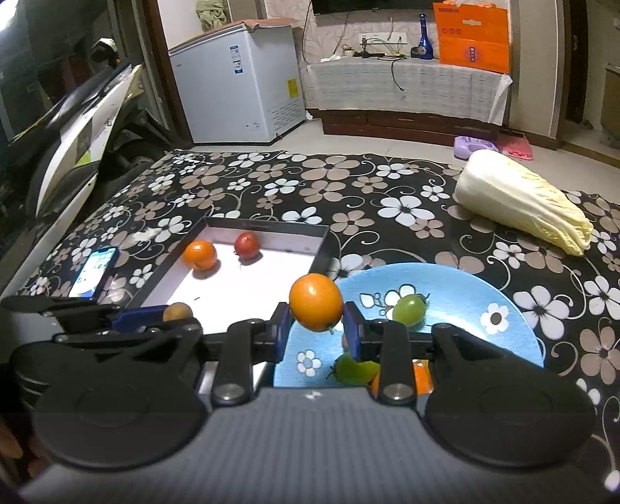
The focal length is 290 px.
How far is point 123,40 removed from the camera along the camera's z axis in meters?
1.512

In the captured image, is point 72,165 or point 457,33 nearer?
point 72,165

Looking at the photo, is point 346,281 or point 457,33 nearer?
point 346,281

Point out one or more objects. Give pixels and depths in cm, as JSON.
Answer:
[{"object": "green fruit", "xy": [408, 309], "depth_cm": 22.8}, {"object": "blue plate", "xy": [457, 287], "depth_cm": 23.5}, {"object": "scooter", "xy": [78, 128], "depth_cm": 77.0}]

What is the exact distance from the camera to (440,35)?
3.800ft

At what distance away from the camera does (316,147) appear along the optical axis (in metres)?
1.748

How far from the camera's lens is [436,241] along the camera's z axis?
12.70 inches

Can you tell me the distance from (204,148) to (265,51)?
902 mm

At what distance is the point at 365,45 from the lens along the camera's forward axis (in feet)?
5.569

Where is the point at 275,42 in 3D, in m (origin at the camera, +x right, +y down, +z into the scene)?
(-0.266, -1.335, 1.624)

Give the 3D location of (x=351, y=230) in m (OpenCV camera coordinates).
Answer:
(0.047, -0.011, 0.361)

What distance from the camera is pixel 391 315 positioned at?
24.9 cm

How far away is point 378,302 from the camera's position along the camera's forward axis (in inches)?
10.05

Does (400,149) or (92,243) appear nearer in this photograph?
(92,243)

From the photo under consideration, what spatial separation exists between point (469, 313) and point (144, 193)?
0.644m

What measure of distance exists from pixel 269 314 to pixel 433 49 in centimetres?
192.1

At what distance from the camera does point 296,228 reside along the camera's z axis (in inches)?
12.51

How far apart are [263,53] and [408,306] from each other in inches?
73.82
